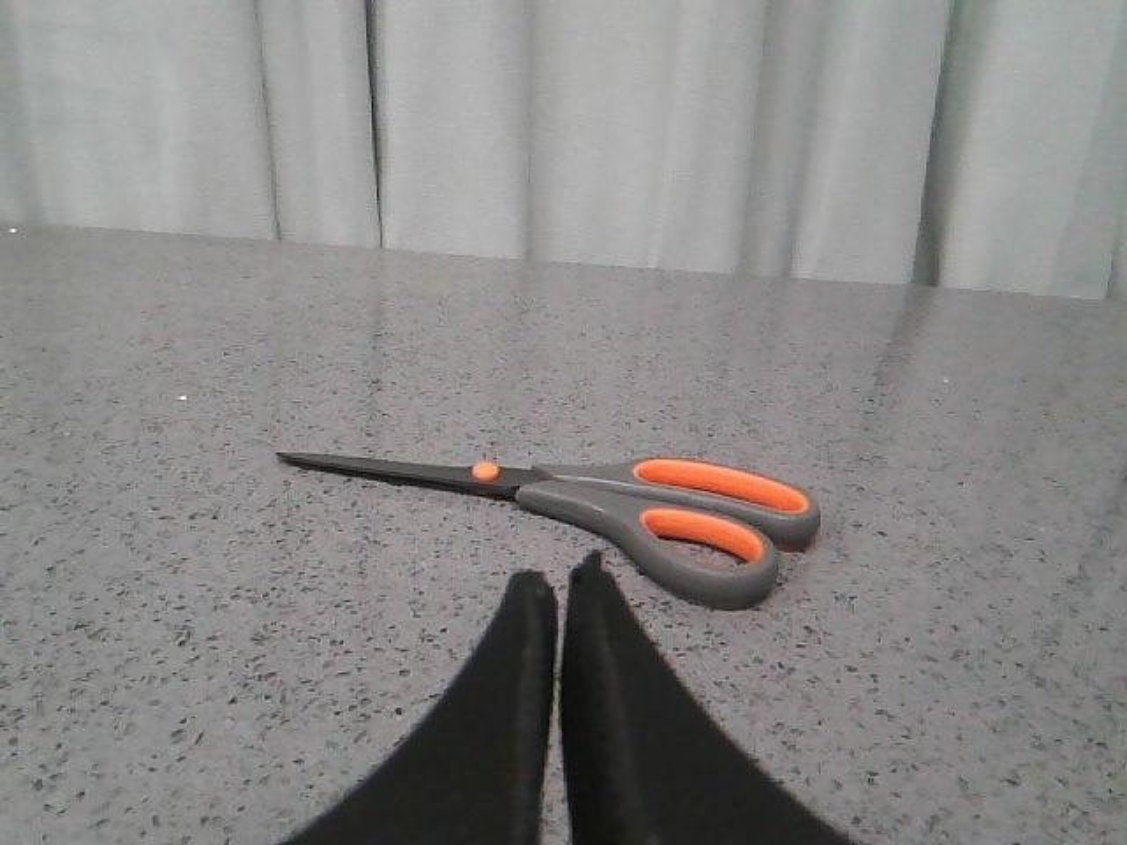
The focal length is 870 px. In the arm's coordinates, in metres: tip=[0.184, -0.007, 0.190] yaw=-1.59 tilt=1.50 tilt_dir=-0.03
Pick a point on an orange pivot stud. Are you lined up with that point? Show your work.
Orange pivot stud: at (486, 470)
Spot straight below the gripper: below the image
Offset right in the image ≈ -0.020 m
Offset up in the image ≈ 0.187 m
Image right, in the arm's axes = (cos(yaw), sin(yaw)) = (cos(-1.59), sin(-1.59)) = (-0.019, -1.000)
Image up, in the arm's axes = (-sin(yaw), cos(yaw)) = (1.000, -0.019)
Move = offset right * image right + offset up * image up = -0.020 * (-0.019, -1.000) + 0.187 * (1.000, -0.019) = (0.187, 0.016) m
Goal = tip + move = (0.184, -0.007) + (0.187, 0.016) = (0.371, 0.009) m
Distance to move = sqrt(0.187^2 + 0.016^2) = 0.188 m
Lined up (within 0.02 m)? 0.188 >= 0.02, so no
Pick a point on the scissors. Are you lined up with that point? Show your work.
Scissors: at (643, 502)
Spot straight below the gripper: below the image
Offset right in the image ≈ 0.037 m
Offset up in the image ≈ 0.168 m
Image right, in the arm's axes = (cos(yaw), sin(yaw)) = (cos(-1.59), sin(-1.59)) = (-0.019, -1.000)
Image up, in the arm's axes = (-sin(yaw), cos(yaw)) = (1.000, -0.019)
Move = offset right * image right + offset up * image up = 0.037 * (-0.019, -1.000) + 0.168 * (1.000, -0.019) = (0.167, -0.040) m
Goal = tip + move = (0.184, -0.007) + (0.167, -0.040) = (0.351, -0.047) m
Distance to move = sqrt(0.167^2 + (-0.040)^2) = 0.172 m
Lined up (within 0.02 m)? 0.172 >= 0.02, so no
